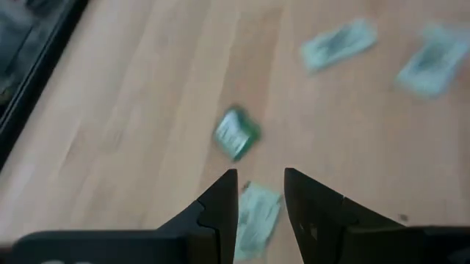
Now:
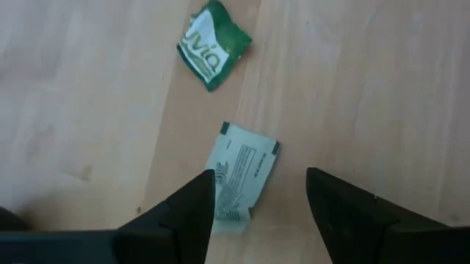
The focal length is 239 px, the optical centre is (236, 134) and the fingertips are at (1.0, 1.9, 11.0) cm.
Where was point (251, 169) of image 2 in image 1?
[263, 215]
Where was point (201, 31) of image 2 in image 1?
[229, 124]
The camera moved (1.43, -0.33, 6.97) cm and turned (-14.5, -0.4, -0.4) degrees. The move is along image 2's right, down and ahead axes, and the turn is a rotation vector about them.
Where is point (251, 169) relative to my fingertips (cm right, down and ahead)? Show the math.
Same point in image 1: (263, 215)
Lens distortion: small
Without the rotation = (263, 215) rotated by (14.5, 0.4, 0.4) degrees = (263, 152)
Parallax in y = 152 - 169 = -17 px
Pixels from centre = 152 - 134 = 18 px
Depth = (focal length * move down - pixels from centre * move ahead) / parallax = (239 * (-0.33) - 18 * 6.97) / (-17) = (-78.87 - 125.46) / (-17) = -204.33 / (-17) = 12.0 cm
Right of the camera = (x - centre x) * depth / focal length = (251 - 236) * 12.0 / 239 = 0.8 cm
Down from the camera = (y - centre y) * depth / focal length = (169 - 134) * 12.0 / 239 = 1.8 cm
From the fingertips = (right, down, depth) - fingertips = (0.8, 1.8, 12.0) - (1.0, 1.9, 11.0) = (-0.2, -0.1, 1.0) cm
Between the fingers? maybe
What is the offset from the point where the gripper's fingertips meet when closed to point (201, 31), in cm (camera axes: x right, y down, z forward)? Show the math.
Same point in image 1: (229, 124)
Lens distortion: small
Without the rotation = (229, 124) rotated by (14.5, 0.4, 0.4) degrees = (231, 61)
Parallax in x = 231 - 201 = 30 px
Pixels from centre = 231 - 236 = -5 px
Depth = (focal length * move right - pixels from centre * move ahead) / parallax = (239 * 1.43 - (-5) * 6.97) / 30 = (341.77 - (-34.85)) / 30 = 376.62 / 30 = 12.6 cm
Right of the camera = (x - centre x) * depth / focal length = (201 - 236) * 12.6 / 239 = -1.8 cm
Down from the camera = (y - centre y) * depth / focal length = (31 - 134) * 12.6 / 239 = -5.4 cm
From the fingertips = (right, down, depth) - fingertips = (-1.8, -5.4, 12.6) - (1.0, 1.9, 11.0) = (-2.8, -7.3, 1.6) cm
Between the fingers? no
